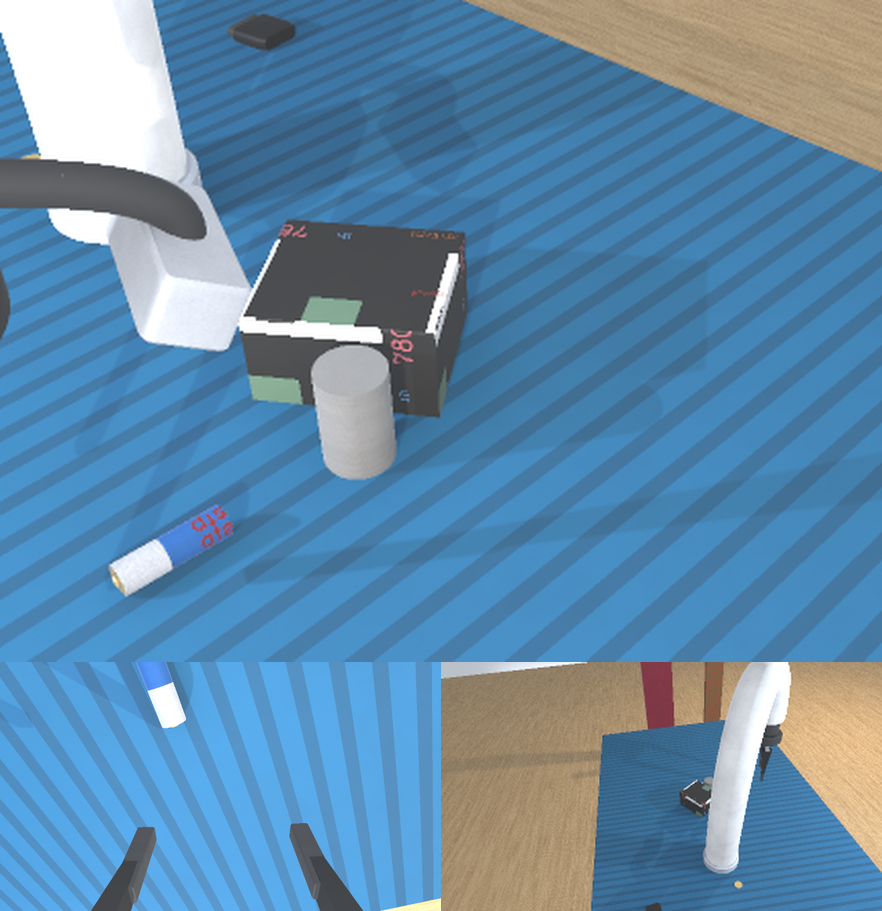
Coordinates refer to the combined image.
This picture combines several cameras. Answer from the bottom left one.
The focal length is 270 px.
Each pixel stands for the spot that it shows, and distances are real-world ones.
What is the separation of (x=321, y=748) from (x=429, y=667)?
0.067 meters

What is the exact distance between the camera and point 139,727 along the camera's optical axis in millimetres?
161

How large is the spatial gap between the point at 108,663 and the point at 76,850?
140mm

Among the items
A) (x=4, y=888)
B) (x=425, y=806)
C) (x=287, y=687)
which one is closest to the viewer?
(x=287, y=687)

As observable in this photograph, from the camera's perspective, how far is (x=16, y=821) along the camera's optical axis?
0.641 ft

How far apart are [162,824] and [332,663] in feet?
0.478

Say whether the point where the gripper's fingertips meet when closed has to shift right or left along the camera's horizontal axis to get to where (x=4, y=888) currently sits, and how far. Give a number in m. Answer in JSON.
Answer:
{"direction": "left", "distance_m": 0.184}

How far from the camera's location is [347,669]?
0.473 feet

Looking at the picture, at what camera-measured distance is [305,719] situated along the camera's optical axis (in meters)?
0.157

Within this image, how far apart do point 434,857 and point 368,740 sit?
0.117 metres

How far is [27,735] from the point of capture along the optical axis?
0.165m

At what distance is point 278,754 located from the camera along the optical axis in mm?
167

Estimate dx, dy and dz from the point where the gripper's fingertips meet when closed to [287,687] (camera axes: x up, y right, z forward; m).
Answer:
(0.077, 0.036, 0.011)

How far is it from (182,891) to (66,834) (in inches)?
4.00

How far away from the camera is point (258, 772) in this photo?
0.174 metres

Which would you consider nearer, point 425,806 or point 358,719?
point 358,719

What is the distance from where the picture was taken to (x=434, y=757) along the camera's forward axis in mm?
166

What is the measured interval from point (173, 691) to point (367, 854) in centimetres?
18.0

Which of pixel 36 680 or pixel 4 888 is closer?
pixel 36 680

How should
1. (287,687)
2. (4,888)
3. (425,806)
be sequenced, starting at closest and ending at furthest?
(287,687) < (425,806) < (4,888)

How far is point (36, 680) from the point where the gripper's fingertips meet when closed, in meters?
0.132

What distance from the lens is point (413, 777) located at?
0.173 metres

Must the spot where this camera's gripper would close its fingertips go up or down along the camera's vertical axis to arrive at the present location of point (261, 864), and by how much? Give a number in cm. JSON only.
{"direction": "down", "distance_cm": 3.7}

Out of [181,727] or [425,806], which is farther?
[425,806]

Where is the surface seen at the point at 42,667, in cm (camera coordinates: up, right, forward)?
(6.4, -9.6, 14.6)

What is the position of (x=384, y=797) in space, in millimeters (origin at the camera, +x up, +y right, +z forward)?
(-7, 109, 180)

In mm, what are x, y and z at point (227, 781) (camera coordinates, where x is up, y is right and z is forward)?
(3, 4, 177)
